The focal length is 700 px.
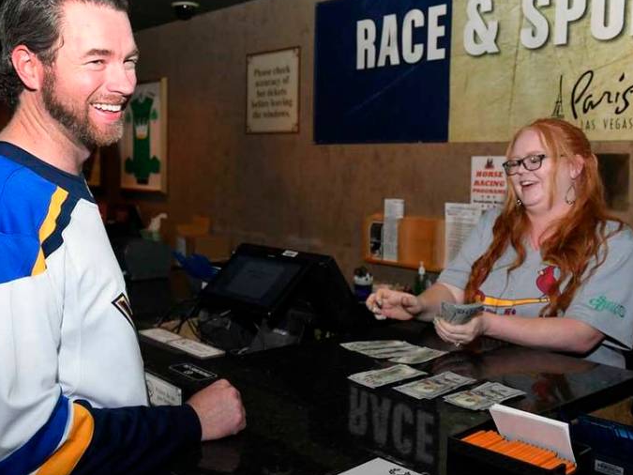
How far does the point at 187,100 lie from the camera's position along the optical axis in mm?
5721

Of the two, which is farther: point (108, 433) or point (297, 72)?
point (297, 72)

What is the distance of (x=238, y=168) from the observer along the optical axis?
524 cm

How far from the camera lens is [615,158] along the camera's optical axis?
10.2 feet

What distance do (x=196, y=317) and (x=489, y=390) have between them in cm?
99

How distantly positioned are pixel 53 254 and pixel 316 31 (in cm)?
370

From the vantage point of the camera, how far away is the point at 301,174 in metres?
4.70

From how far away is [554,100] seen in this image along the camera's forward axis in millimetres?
3266

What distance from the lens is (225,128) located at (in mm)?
5328

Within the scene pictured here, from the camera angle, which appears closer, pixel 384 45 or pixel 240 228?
pixel 384 45

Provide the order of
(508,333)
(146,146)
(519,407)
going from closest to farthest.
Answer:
(519,407) < (508,333) < (146,146)

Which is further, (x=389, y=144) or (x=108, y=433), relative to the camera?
(x=389, y=144)

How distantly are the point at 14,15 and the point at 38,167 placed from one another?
0.26 metres

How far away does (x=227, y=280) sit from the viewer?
7.08 ft

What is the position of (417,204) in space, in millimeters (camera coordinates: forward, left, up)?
(3941, -563, 186)

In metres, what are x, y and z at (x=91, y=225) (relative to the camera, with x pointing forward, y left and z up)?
(1.12, 0.36, 0.02)

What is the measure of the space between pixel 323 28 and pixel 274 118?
727mm

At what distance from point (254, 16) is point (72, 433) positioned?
4326 millimetres

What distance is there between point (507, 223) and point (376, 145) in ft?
6.23

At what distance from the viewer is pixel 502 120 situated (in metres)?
3.48

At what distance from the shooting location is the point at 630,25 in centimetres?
299

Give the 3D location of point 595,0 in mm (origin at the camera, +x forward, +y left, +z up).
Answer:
(3099, -1211, 1028)

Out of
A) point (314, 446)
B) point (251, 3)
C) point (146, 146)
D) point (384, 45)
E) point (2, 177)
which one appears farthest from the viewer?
point (146, 146)
